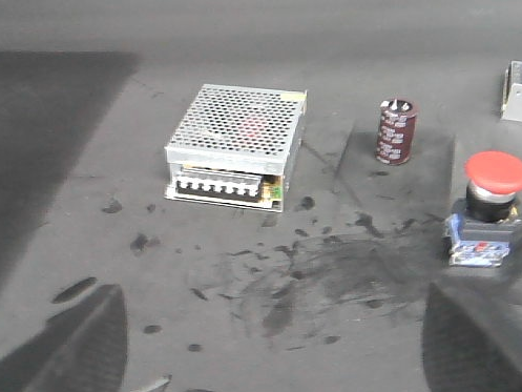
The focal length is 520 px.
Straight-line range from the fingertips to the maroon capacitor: 33.5 cm.
